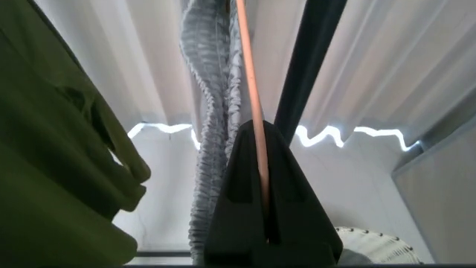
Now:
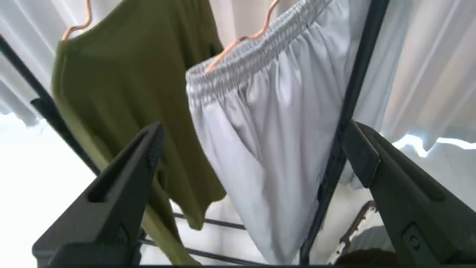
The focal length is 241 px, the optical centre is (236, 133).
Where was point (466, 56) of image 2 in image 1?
[378, 58]
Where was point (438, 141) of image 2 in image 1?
[354, 130]
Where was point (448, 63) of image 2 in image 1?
[363, 64]
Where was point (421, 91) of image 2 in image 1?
[340, 89]
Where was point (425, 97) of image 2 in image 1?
[343, 94]
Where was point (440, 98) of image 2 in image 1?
[356, 95]
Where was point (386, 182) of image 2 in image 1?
on the gripper
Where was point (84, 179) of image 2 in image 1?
out of view
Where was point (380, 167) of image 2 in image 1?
on the gripper
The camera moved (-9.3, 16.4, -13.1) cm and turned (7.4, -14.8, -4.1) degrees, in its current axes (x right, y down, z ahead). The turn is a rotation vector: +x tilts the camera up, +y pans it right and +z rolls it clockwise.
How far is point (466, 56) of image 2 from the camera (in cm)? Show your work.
In image 1: (378, 58)
Lens distortion: small
With the camera's turn undone = (378, 58) rotated by (-7.4, 14.8, 4.1) degrees = (478, 93)
Disparity in y = 93 - 56 = 37 px
Pixels from centre = 93 - 133 = -40 px
Depth = (focal length · move down - pixels from centre · move ahead) / disparity = (241 · 16.4 - (-40) · (-13.1)) / 37 = (3952.4 - 524) / 37 = 3428.4 / 37 = 92.7 cm
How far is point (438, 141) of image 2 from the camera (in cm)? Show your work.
In image 1: (354, 130)
Lens distortion: small
With the camera's turn undone = (354, 130) rotated by (-7.4, 14.8, 4.1) degrees = (445, 177)
Disparity in y = 177 - 141 = 36 px
Pixels from centre = 177 - 133 = 44 px
Depth = (focal length · move down - pixels from centre · move ahead) / disparity = (241 · 16.4 - 44 · (-13.1)) / 36 = (3952.4 - (-576.4)) / 36 = 4528.8 / 36 = 125.8 cm
